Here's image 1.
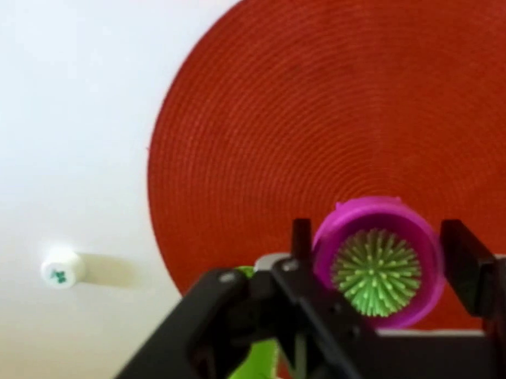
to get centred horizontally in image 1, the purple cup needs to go left.
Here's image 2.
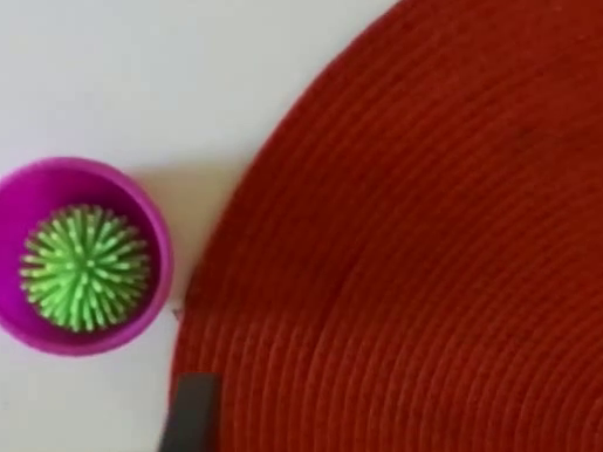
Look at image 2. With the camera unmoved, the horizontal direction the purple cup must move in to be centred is right.
